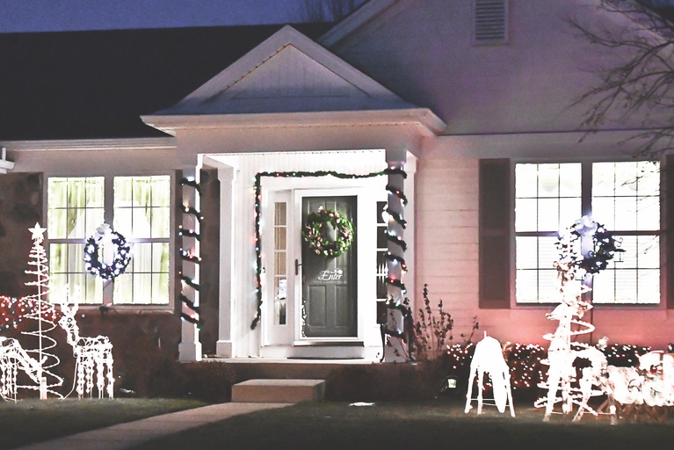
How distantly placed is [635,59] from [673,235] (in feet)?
7.89

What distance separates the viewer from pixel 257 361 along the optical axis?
49.0 feet

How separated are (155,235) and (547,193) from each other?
538 cm

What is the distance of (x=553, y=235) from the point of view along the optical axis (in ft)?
50.6

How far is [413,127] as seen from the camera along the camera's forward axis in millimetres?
14895

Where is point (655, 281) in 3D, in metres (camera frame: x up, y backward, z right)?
(-0.73, -15.20, 4.10)

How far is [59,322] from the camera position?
15.2m

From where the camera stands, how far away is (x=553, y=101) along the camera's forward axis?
15610 millimetres

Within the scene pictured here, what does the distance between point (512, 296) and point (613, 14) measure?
387 centimetres

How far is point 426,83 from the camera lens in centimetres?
1602

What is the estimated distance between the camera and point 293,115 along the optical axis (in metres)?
14.8

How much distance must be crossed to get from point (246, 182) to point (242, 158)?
1.30 ft

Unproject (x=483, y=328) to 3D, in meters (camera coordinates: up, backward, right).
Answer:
(-1.36, -15.51, 1.93)

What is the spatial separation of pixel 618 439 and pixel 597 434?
414 mm

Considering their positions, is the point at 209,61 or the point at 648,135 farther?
the point at 209,61

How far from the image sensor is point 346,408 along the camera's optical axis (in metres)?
13.0

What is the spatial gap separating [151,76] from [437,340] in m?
5.99

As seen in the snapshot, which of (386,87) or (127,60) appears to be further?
(127,60)

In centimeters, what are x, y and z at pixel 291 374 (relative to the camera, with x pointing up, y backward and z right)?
(-189, -1481, -58)

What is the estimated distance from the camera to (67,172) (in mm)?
16612
